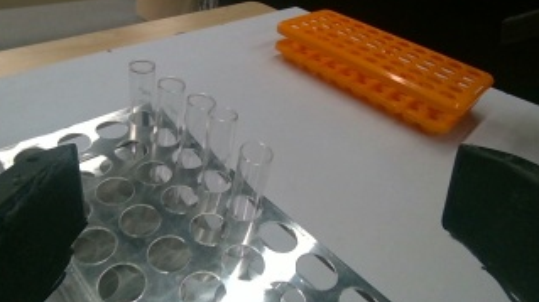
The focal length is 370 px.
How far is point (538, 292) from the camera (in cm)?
6.9
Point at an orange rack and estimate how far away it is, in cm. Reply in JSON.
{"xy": [419, 85], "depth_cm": 38.8}
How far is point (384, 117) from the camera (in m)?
0.416
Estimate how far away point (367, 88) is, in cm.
42.4
